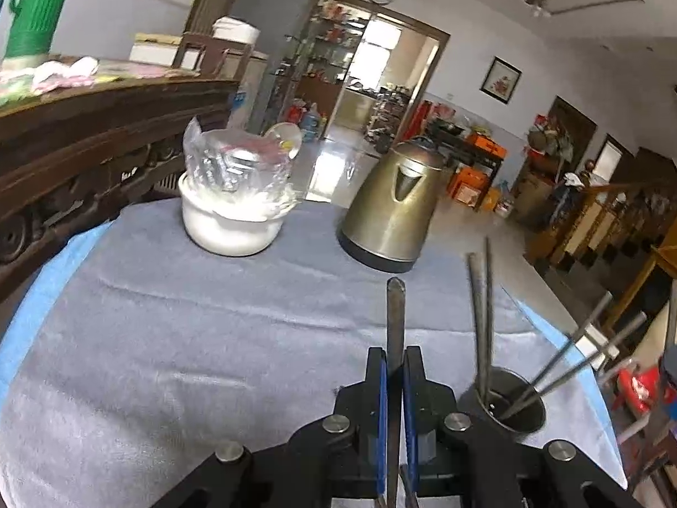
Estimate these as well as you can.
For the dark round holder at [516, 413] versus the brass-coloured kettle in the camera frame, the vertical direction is down.
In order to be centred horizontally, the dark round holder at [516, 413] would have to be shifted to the left.
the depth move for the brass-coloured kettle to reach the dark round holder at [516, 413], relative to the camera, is closer
